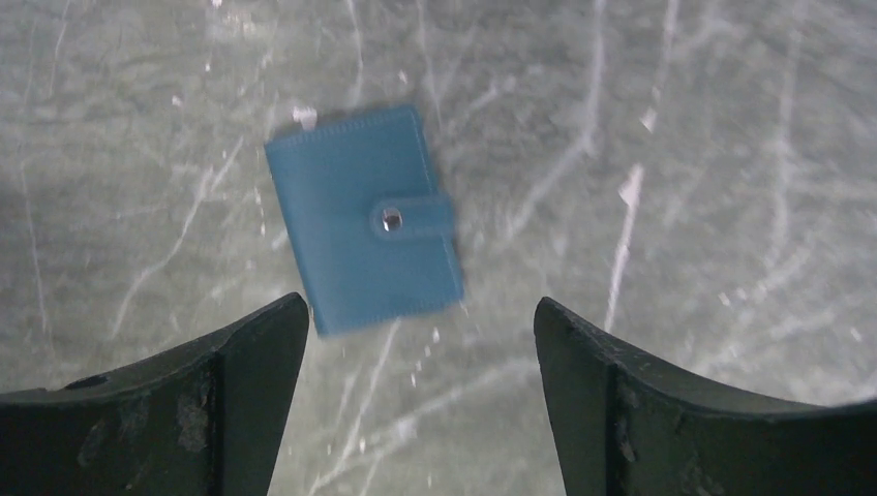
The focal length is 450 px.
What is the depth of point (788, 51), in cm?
23.6
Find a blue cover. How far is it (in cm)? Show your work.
Position in the image: (366, 209)
Edges: (342, 121), (397, 316)
Size in pixels = sqrt((397 - 342)^2 + (316 - 121)^2) = 203 px
Actual size: about 10.2 cm
Distance from the camera = focal length * actual size / size in pixels = 450 * 10.2 / 203 = 22.6 cm
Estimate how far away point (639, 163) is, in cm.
24.3
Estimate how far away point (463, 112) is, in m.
0.231
